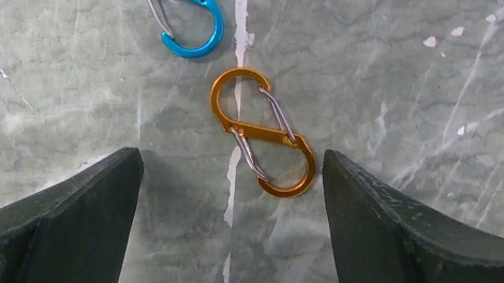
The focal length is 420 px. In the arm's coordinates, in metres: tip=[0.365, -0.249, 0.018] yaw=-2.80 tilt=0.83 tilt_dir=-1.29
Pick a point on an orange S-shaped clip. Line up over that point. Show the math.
Orange S-shaped clip: pixel (242, 130)
Going straight down, the gripper lands at: (250, 159)
Gap right in the image ≈ -0.004 m
Gap up in the image ≈ 0.011 m
Image right, in the arm's axes = (cos(yaw), sin(yaw)) = (cos(-2.80), sin(-2.80)) = (-0.942, -0.335)
Image up, in the arm's axes = (-sin(yaw), cos(yaw)) = (0.335, -0.942)
Move = gap right × image right + gap up × image up = -0.004 × (-0.942, -0.335) + 0.011 × (0.335, -0.942) = (0.007, -0.009) m
Goal = tip + move = (0.365, -0.249) + (0.007, -0.009) = (0.372, -0.258) m
Length of the move = √(0.007² + (-0.009)²) = 0.011 m
Lined up already (within 0.02 m)? 0.011 < 0.02, so yes
